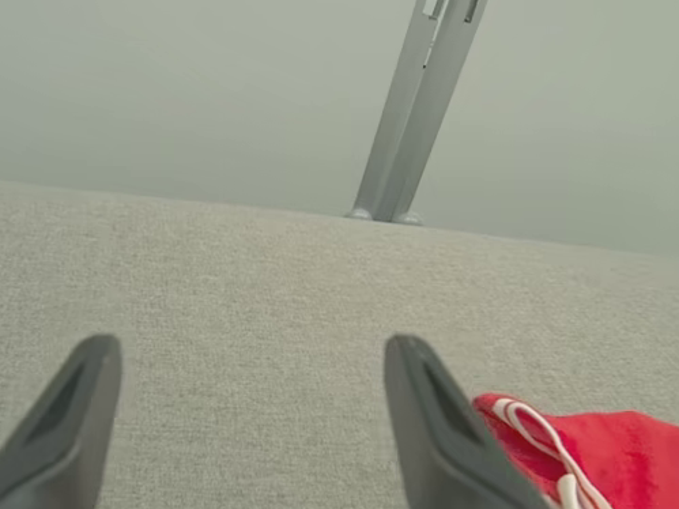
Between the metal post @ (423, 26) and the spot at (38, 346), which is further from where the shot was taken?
the metal post @ (423, 26)
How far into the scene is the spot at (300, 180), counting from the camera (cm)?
79.1 cm
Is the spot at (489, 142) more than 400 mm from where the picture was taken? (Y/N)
Y
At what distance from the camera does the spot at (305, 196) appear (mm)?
802 mm
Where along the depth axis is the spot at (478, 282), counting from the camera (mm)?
447 mm
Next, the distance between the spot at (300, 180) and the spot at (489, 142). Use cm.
22.5 cm
